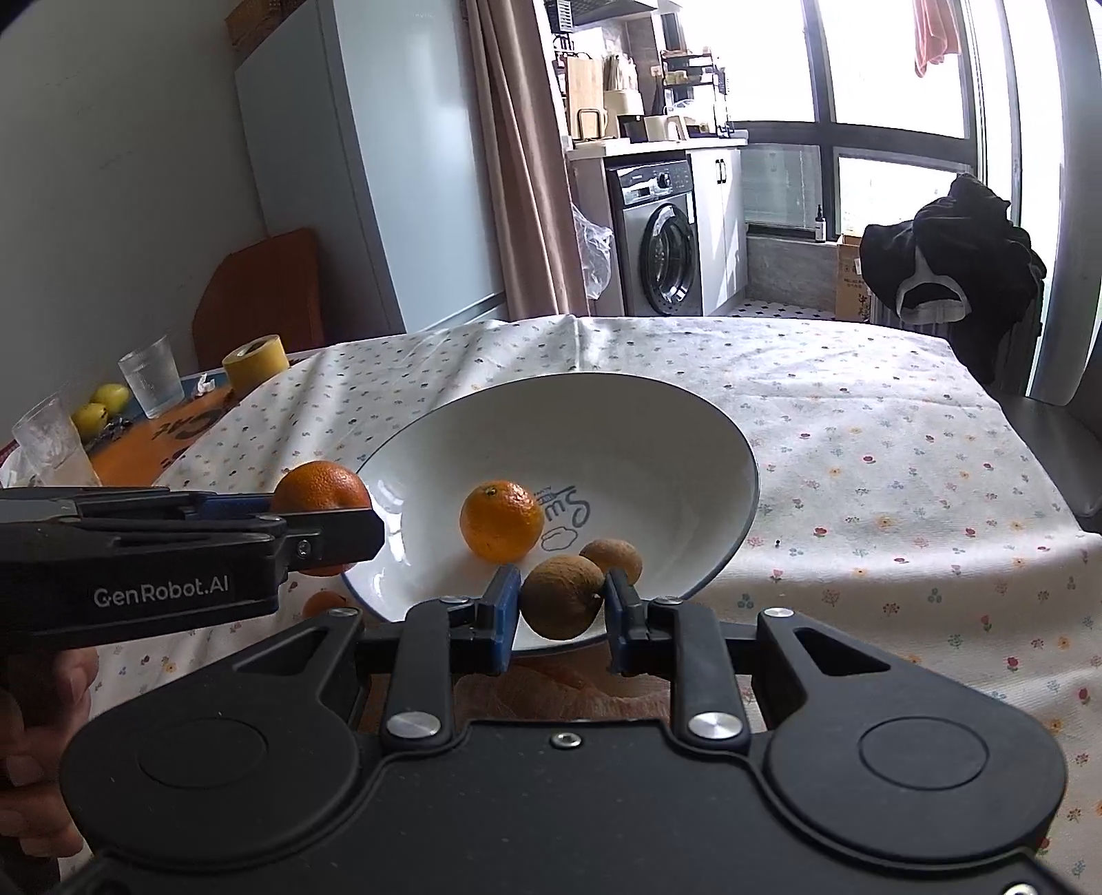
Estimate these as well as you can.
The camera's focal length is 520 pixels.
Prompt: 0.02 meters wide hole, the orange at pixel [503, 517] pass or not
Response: No.

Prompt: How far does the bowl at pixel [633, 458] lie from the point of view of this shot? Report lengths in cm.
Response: It's roughly 28.3 centimeters from the lens.

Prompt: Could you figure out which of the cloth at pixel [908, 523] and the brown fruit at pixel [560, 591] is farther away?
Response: The more distant is the cloth.

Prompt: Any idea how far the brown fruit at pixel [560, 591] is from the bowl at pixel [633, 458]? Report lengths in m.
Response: Best guess: 0.164 meters.

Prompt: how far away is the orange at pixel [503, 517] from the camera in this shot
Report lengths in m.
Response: Around 0.228 meters.

